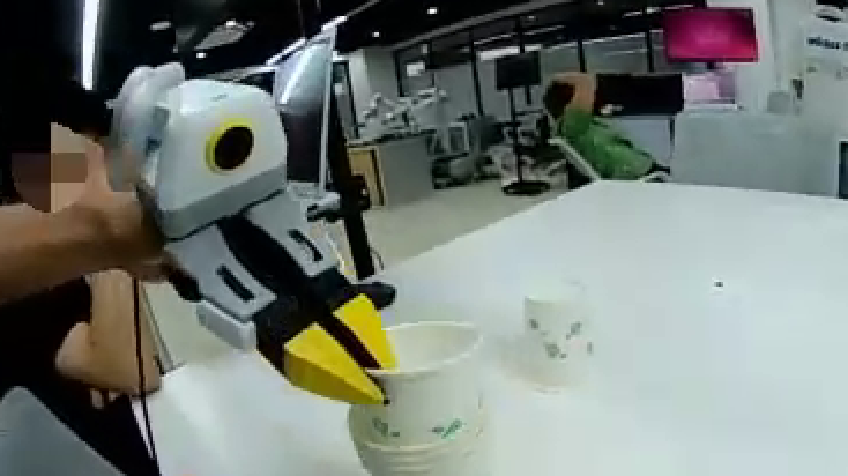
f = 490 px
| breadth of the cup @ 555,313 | 5.6cm |
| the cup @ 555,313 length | 9.0cm |
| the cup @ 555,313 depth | 40.4cm |
